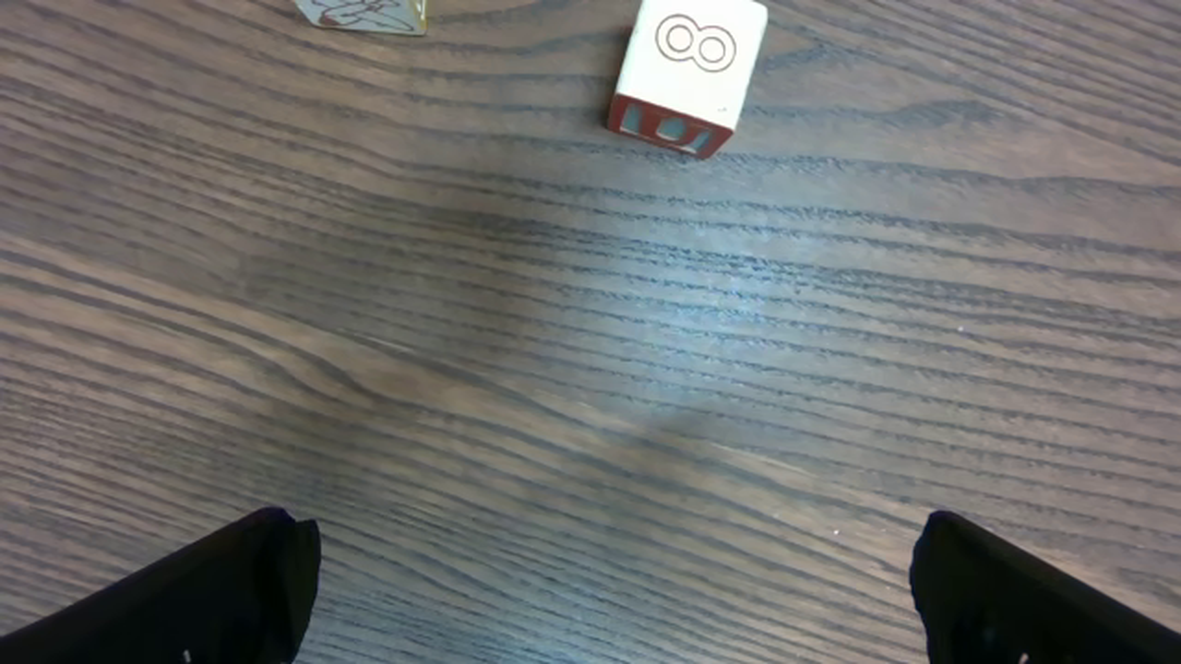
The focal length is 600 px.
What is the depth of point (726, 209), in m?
0.172
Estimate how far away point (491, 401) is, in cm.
17.1
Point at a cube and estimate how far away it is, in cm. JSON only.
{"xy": [694, 43], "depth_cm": 13.9}
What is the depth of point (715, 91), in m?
0.140
